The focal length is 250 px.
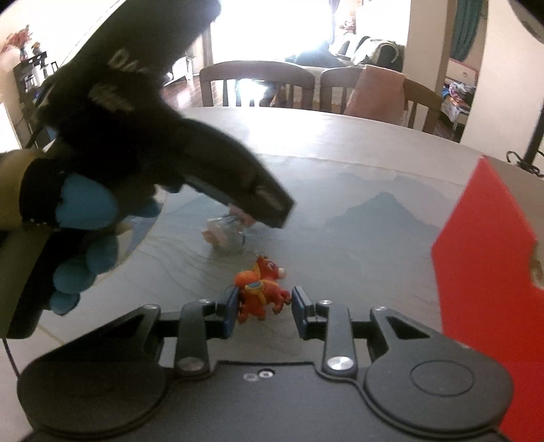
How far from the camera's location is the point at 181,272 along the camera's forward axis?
0.199m

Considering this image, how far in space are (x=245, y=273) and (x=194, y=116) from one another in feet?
1.316

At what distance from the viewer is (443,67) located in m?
1.209

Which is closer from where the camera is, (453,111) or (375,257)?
(375,257)

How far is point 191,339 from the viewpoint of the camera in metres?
0.068

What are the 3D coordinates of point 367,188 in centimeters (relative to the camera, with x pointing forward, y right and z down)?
(27.3, 11.4, -5.0)

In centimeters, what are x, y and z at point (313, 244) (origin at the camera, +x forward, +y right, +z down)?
(21.8, 4.0, 1.1)

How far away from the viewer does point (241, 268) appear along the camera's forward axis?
0.203m

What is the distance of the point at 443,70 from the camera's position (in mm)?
1230

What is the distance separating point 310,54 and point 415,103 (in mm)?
1307

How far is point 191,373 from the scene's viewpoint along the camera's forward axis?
5.2 cm

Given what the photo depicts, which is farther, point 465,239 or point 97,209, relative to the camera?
point 465,239

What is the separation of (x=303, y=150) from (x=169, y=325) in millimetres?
297

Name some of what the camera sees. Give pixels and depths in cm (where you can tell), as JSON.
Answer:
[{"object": "orange toy horse", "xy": [262, 294], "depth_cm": 13.2}, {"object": "red box", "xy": [490, 282]}]

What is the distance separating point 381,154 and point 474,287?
250mm

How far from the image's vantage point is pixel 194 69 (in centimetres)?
370.4

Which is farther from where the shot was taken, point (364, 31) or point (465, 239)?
point (364, 31)

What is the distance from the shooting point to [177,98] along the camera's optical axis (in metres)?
2.993
